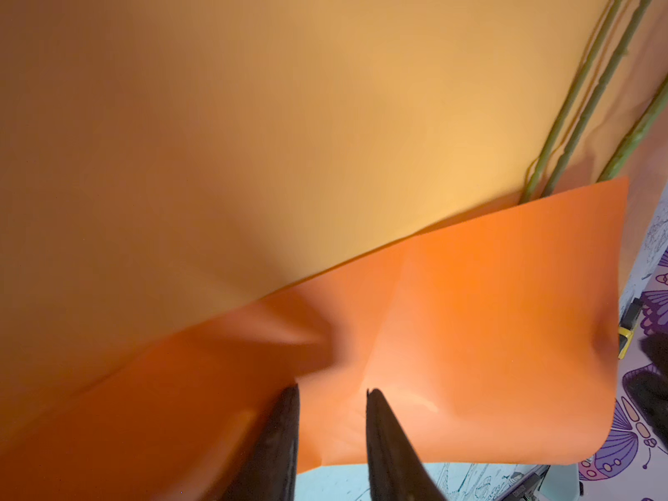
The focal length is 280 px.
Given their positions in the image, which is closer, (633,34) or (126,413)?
(126,413)

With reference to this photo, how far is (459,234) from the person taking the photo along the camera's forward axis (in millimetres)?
114

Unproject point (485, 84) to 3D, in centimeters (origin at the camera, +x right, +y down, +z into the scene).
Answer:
(5.2, -5.3, 9.6)

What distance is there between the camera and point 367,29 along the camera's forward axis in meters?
0.07

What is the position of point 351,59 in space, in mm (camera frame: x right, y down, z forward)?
(4, -43, 67)

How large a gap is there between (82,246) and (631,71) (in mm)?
268

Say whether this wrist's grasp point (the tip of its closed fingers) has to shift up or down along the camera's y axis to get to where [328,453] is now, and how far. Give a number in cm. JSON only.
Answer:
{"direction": "down", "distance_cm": 2.9}

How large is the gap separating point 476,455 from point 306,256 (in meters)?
0.16

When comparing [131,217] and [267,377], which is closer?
[131,217]

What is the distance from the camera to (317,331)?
93 mm

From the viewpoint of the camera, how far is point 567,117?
13.8 centimetres

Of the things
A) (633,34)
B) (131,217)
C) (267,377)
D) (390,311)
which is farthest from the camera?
(633,34)

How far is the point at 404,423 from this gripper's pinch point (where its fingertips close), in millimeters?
57

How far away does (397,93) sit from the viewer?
0.254ft

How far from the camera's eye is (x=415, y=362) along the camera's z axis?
0.12 m

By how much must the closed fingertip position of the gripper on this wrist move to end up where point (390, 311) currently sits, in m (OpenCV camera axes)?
(0.024, -0.027, 0.014)

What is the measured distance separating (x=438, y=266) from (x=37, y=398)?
11.9 cm

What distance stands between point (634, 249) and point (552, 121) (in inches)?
14.21

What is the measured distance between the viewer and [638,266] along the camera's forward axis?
41.9 centimetres

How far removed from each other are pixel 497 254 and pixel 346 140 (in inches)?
3.68

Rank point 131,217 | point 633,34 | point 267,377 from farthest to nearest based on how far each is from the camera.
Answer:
1. point 633,34
2. point 267,377
3. point 131,217

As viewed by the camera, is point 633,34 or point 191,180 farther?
point 633,34

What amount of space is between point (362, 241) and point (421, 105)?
0.138ft

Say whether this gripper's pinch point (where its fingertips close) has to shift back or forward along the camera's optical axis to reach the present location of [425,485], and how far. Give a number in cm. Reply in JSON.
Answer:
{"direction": "back", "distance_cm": 3.6}

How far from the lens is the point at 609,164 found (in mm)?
192

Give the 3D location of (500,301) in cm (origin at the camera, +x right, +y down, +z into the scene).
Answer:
(8.1, 2.3, 13.8)

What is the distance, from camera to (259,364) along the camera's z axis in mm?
84
